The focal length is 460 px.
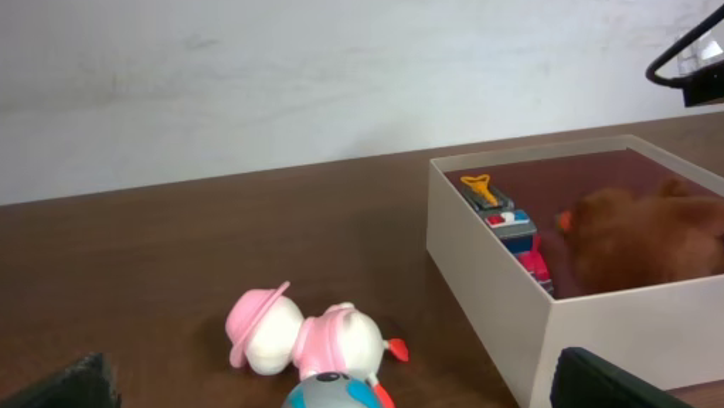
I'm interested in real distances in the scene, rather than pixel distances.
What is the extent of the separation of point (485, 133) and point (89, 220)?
53.6cm

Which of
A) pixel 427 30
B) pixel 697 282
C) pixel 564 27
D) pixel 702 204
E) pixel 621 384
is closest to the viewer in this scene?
pixel 621 384

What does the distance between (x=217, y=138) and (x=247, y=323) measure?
360 millimetres

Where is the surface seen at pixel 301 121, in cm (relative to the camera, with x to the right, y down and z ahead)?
(-8.1, -10.9, 60.8)

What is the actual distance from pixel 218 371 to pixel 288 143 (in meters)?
0.36

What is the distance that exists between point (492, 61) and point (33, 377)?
60.9 cm

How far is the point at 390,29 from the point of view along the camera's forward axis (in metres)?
0.58

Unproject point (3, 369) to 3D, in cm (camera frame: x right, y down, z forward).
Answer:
(-26.7, 12.3, 32.4)

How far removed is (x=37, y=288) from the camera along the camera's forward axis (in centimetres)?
41.0

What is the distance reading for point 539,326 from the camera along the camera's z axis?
0.818 feet

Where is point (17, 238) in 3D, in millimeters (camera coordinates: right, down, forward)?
(-385, 39, 490)

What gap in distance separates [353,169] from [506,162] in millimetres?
249

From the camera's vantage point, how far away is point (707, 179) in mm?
362

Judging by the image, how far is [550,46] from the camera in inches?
25.28

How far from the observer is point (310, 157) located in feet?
2.08

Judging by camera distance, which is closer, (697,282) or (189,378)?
(697,282)

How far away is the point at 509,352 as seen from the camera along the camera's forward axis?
289mm

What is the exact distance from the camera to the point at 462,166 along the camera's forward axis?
1.334ft

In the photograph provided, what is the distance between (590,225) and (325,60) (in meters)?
0.37

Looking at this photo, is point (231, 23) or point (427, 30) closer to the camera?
point (231, 23)

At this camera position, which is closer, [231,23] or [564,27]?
[231,23]

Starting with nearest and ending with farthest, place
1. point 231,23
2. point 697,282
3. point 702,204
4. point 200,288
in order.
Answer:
point 697,282
point 702,204
point 200,288
point 231,23

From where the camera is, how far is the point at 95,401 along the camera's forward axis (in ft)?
0.28
